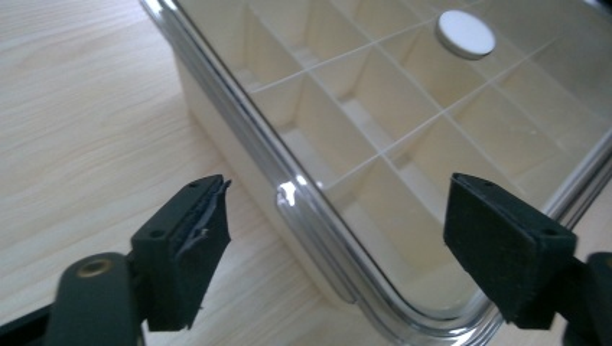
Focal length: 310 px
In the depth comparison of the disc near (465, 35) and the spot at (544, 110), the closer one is the disc near (465, 35).
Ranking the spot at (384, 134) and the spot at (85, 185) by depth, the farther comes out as the spot at (384, 134).
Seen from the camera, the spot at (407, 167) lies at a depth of 22.0 cm.
